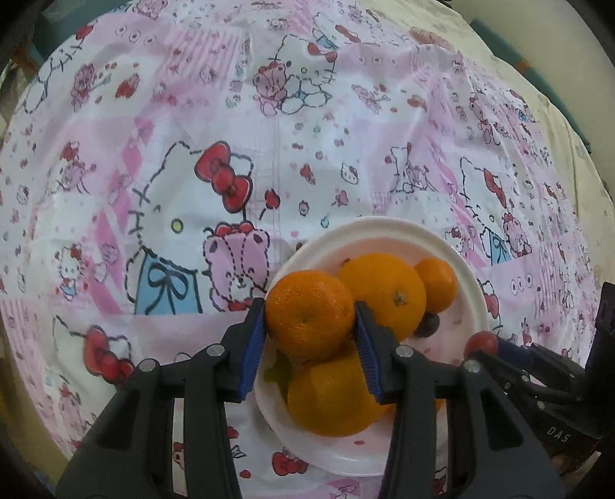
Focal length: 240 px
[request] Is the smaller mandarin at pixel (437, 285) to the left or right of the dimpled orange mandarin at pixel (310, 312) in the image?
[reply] Right
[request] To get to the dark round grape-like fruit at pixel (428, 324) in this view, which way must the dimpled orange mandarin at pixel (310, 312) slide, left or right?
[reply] Right
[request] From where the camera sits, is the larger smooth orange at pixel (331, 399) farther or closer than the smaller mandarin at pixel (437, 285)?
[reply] Closer
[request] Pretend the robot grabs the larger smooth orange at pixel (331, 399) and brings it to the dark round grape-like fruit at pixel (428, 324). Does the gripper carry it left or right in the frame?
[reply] Right
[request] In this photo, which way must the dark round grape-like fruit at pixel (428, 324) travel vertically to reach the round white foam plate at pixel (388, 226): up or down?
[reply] Up
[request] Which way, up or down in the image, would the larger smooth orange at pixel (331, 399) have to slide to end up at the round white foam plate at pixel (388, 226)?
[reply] Up
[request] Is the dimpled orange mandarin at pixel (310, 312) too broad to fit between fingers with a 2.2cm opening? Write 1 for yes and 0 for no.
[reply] 1
